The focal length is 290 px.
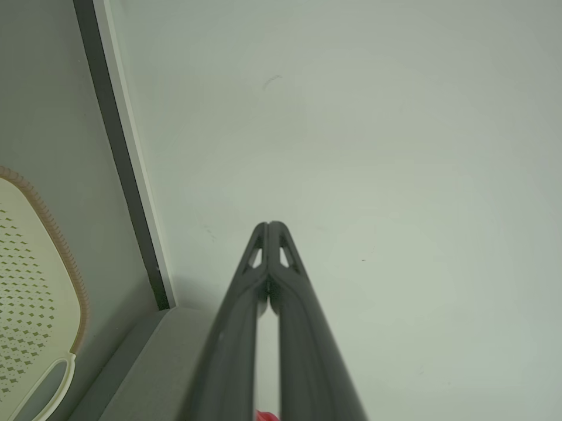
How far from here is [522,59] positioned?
30.8 centimetres

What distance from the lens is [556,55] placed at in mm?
304

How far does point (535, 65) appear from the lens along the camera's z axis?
0.31 meters

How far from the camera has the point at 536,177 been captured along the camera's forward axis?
34.7 centimetres

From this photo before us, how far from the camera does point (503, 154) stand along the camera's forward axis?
1.128 feet

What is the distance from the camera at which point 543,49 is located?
0.30m

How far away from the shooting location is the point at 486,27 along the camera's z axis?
0.994ft

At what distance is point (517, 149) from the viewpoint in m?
0.34

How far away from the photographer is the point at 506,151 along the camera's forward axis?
0.34 meters
